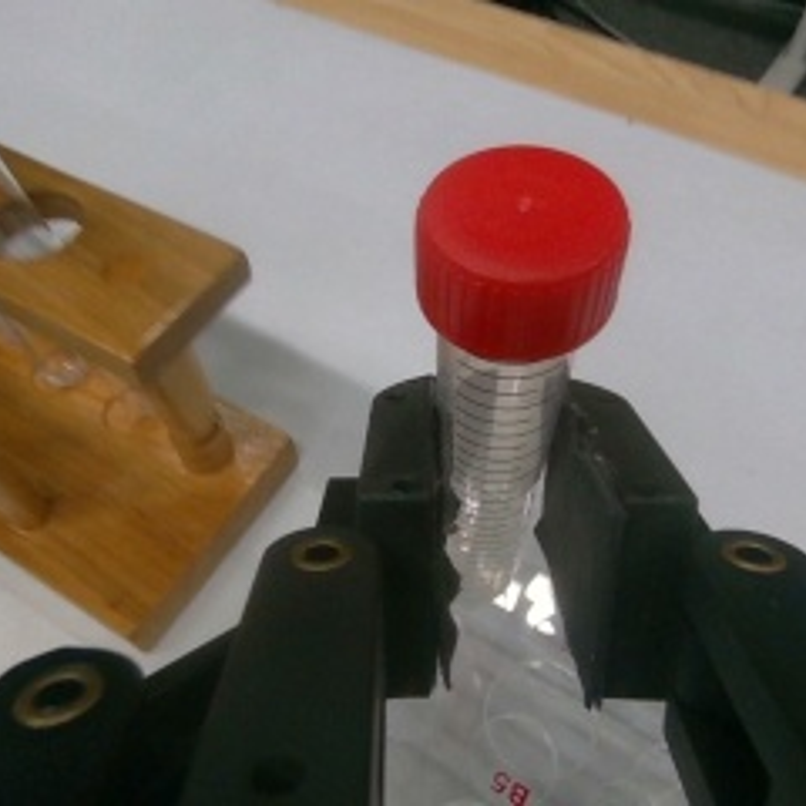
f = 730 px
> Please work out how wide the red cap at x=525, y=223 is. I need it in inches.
0.6
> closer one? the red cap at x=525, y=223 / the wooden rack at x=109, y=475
red cap
